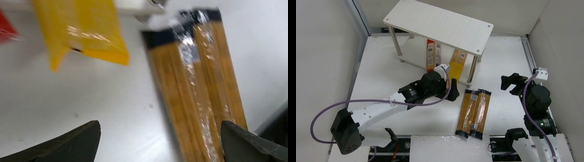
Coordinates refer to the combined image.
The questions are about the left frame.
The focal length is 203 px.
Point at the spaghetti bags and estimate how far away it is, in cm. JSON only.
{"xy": [191, 94], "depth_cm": 30.8}
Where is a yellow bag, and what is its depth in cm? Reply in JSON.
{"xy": [77, 17], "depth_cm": 19.4}
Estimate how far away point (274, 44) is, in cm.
43.4
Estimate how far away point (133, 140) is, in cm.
30.8
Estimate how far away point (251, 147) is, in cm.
9.5
